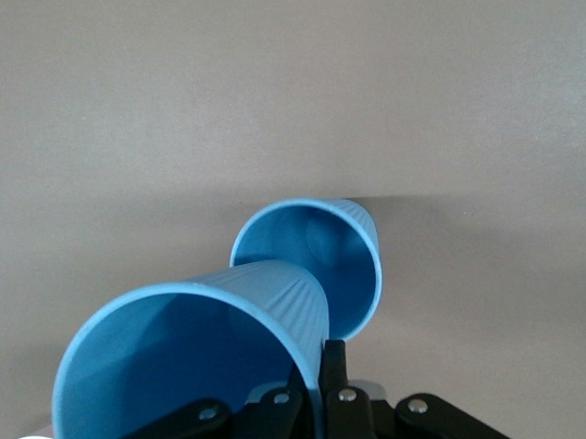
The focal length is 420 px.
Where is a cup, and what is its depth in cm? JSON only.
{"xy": [219, 335], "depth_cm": 20.0}
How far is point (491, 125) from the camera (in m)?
0.293
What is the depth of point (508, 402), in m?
0.321
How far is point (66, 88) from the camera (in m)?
0.344
